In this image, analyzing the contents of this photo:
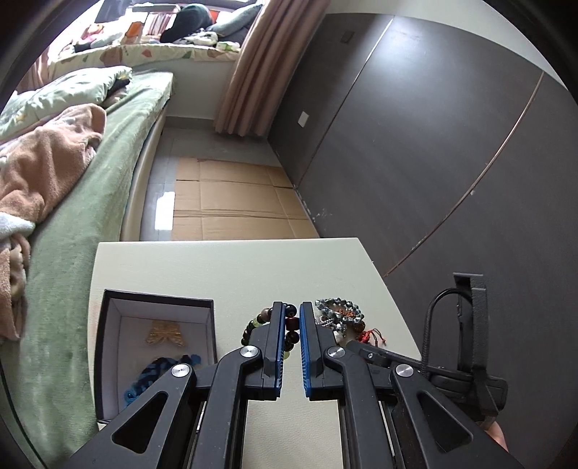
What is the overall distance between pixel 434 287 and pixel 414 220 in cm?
22.6

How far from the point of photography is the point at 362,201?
84.5 cm

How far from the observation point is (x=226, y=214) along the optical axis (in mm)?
955

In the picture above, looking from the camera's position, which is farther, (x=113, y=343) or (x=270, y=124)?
(x=270, y=124)

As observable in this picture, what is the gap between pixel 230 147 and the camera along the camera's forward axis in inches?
53.26

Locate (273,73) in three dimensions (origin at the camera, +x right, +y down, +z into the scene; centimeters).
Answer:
(-11.6, -117.8, 112.8)

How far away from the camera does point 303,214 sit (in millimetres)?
1157

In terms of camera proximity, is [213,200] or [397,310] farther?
[213,200]

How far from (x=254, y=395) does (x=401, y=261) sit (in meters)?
0.740

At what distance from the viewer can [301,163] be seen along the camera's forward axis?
122.3cm

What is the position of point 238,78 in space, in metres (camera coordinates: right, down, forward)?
(-0.326, -1.073, 1.046)

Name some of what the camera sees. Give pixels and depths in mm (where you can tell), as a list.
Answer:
- dark wall (434,144): 542 mm
- box (159,299): 165 mm
- gold butterfly brooch (164,334): 186 mm
- blue chain (159,368)

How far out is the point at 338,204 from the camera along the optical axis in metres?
0.971

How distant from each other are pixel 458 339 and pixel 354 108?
993 mm

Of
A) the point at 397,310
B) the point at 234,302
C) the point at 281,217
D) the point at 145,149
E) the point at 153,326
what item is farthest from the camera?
the point at 281,217

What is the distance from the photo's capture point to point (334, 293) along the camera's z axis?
31.4cm

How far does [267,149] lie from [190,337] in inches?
61.21

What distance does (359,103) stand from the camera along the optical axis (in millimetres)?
792
